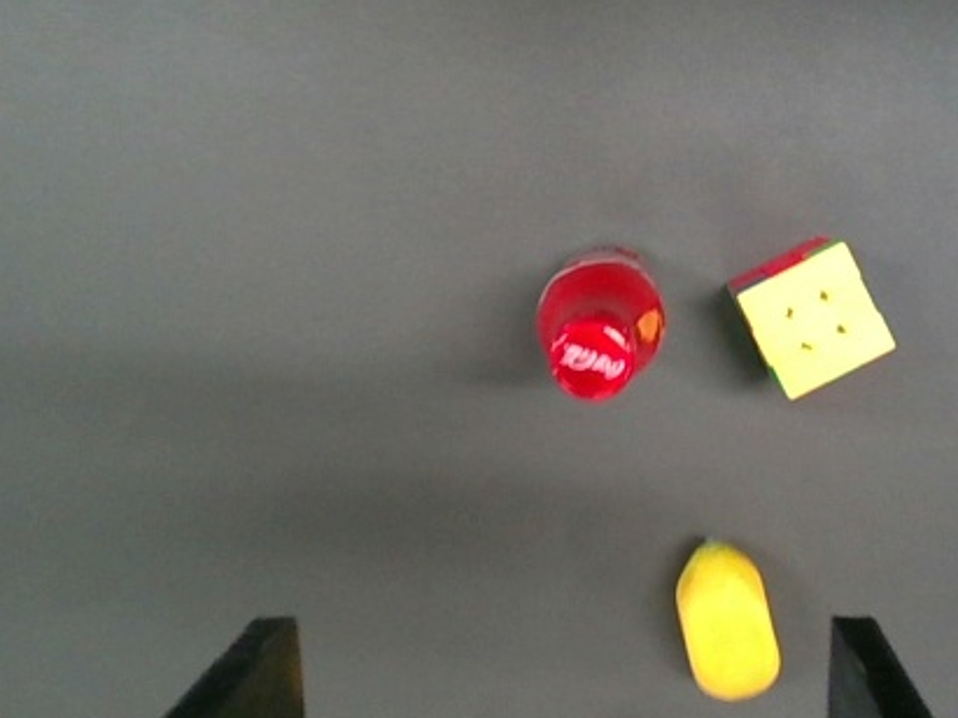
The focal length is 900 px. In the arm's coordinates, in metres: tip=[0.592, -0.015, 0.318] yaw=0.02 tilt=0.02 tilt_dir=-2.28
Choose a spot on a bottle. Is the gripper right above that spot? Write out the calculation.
Bottle: at (597, 318)
Where the gripper would land: (603, 340)
Error right in the picture ≈ 0.003 m
Error up in the picture ≈ 0.035 m
Picture right, in the arm's axes = (cos(yaw), sin(yaw)) = (cos(0.02), sin(0.02)) = (1.000, 0.020)
Picture up, in the arm's axes = (-sin(yaw), cos(yaw)) = (-0.020, 1.000)
Move = error right · picture right + error up · picture up = 0.003 · (1.000, 0.020) + 0.035 · (-0.020, 1.000) = (0.002, 0.035) m
New position = tip + move = (0.592, -0.015) + (0.002, 0.035) = (0.594, 0.020) m
Length of the move = √(0.002² + 0.035²) = 0.035 m
Lined up (within 0.02 m)? 0.035 ≥ 0.02, so no
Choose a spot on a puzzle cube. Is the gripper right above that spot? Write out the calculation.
Puzzle cube: at (805, 301)
Where the gripper would land: (603, 340)
Error right in the picture ≈ 0.096 m
Error up in the picture ≈ 0.025 m
Picture right, in the arm's axes = (cos(yaw), sin(yaw)) = (cos(0.02), sin(0.02)) = (1.000, 0.020)
Picture up, in the arm's axes = (-sin(yaw), cos(yaw)) = (-0.020, 1.000)
Move = error right · picture right + error up · picture up = 0.096 · (1.000, 0.020) + 0.025 · (-0.020, 1.000) = (0.096, 0.027) m
New position = tip + move = (0.592, -0.015) + (0.096, 0.027) = (0.688, 0.012) m
Length of the move = √(0.096² + 0.027²) = 0.100 m
Lined up (within 0.02 m)? 0.100 ≥ 0.02, so no
